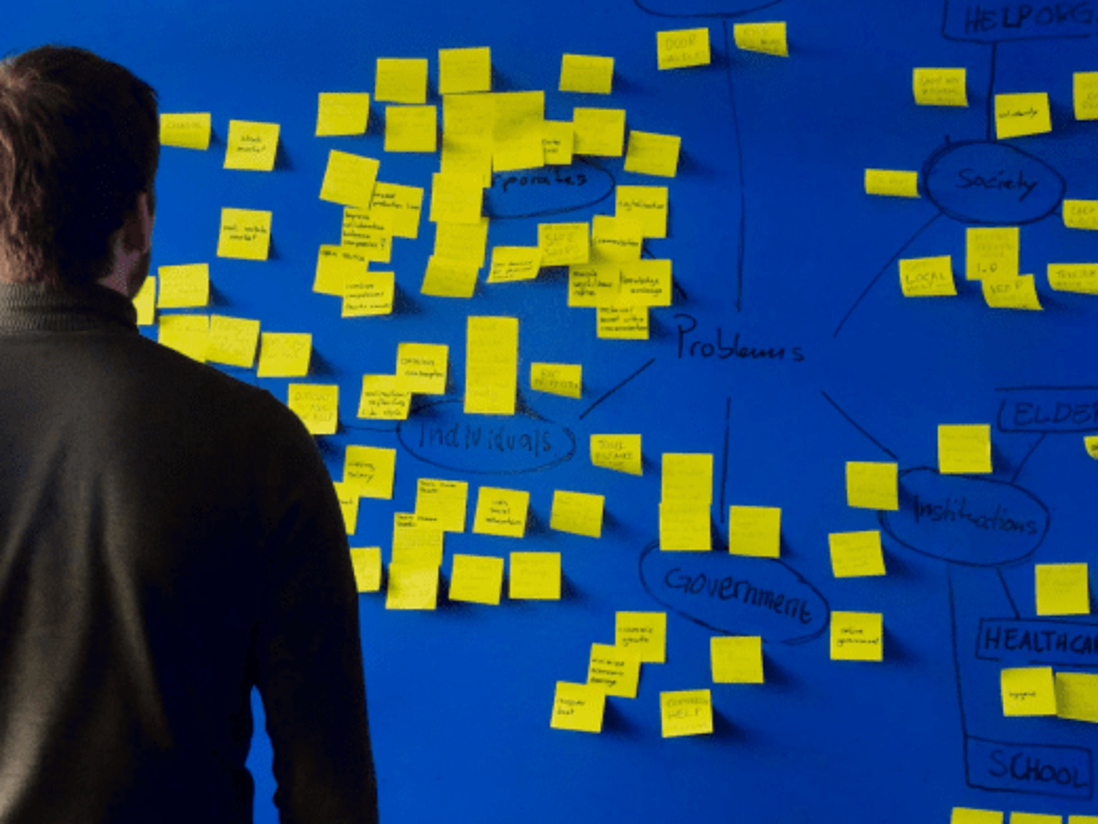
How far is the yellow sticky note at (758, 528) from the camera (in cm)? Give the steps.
Edge pixels: (728, 531), (780, 531)
Real size: about 8.9 cm
Size in the image = 780 - 728 = 52 px
Focal length: about 1100 px
Distance = focal length * real size / size in the image = 1100 * 8.9 / 52 = 188.3 cm
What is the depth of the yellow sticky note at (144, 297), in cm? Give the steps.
Edge pixels: (147, 276), (146, 326)
Real size: about 9.2 cm
Size in the image = sqrt((147 - 146)^2 + (326 - 276)^2) = 50 px
Distance = focal length * real size / size in the image = 1100 * 9.2 / 50 = 202.4 cm
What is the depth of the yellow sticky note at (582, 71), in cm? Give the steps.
Edge pixels: (560, 73), (613, 73)
Real size: about 9.1 cm
Size in the image = 613 - 560 = 53 px
Distance = focal length * real size / size in the image = 1100 * 9.1 / 53 = 188.9 cm
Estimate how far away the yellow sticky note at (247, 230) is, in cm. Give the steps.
Edge pixels: (219, 232), (270, 236)
Real size: about 9.3 cm
Size in the image = sqrt((270 - 219)^2 + (236 - 232)^2) = 51 px
Distance = focal length * real size / size in the image = 1100 * 9.3 / 51 = 200.6 cm
